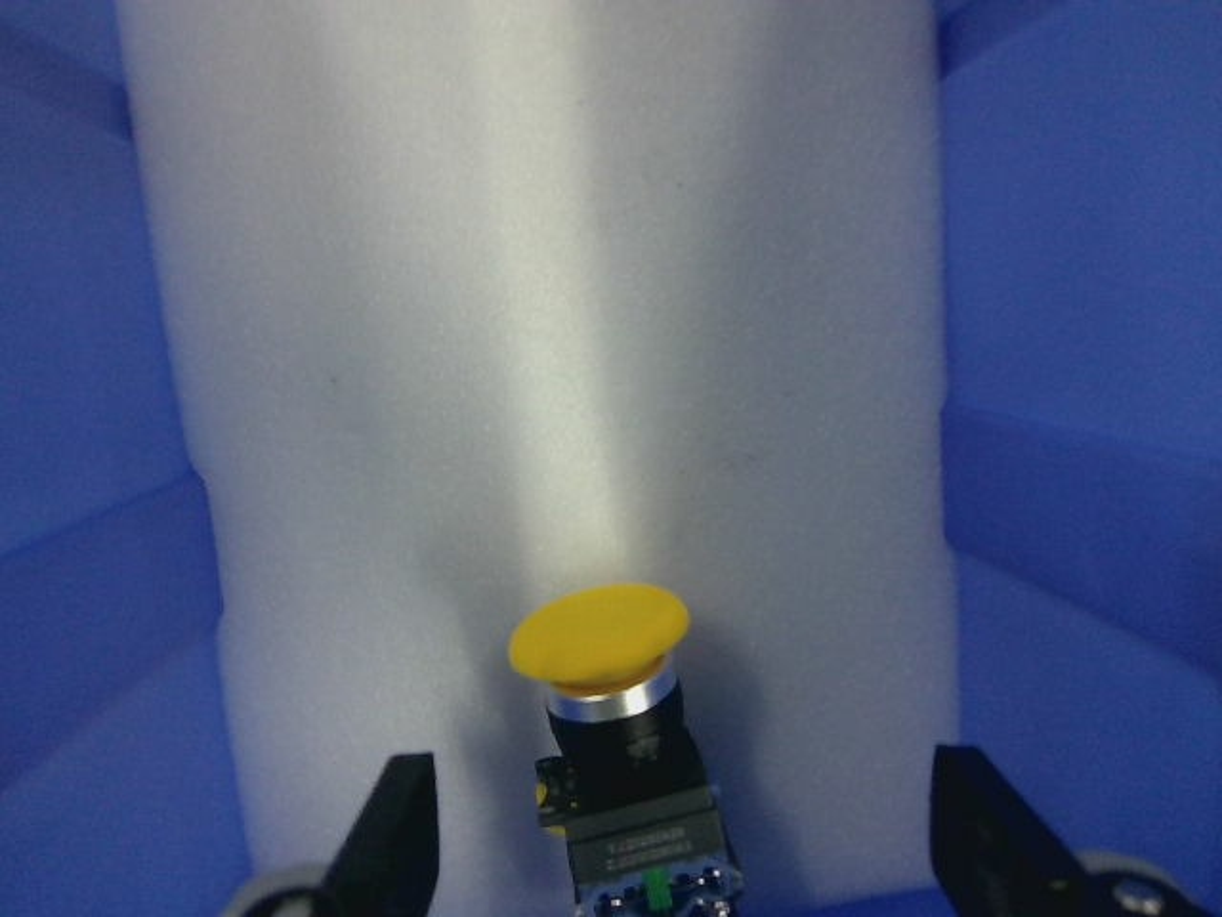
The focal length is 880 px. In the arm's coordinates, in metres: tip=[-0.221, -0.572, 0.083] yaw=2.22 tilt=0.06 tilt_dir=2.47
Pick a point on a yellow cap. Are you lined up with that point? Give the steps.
Yellow cap: pixel (596, 640)
Going straight down, the gripper lands at: (666, 730)
Offset right in the picture ≈ -0.015 m
Offset up in the picture ≈ 0.019 m
Picture right, in the arm's axes = (cos(yaw), sin(yaw)) = (cos(2.22), sin(2.22)) = (-0.605, 0.797)
Picture up, in the arm's axes = (-sin(yaw), cos(yaw)) = (-0.797, -0.605)
Move = offset right * picture right + offset up * picture up = -0.015 * (-0.605, 0.797) + 0.019 * (-0.797, -0.605) = (-0.006, -0.023) m
New position = tip + move = (-0.221, -0.572) + (-0.006, -0.023) = (-0.227, -0.595) m
Length of the move = sqrt((-0.006)^2 + (-0.023)^2) = 0.024 m
Lined up (within 0.02 m)? 0.024 >= 0.02, so no
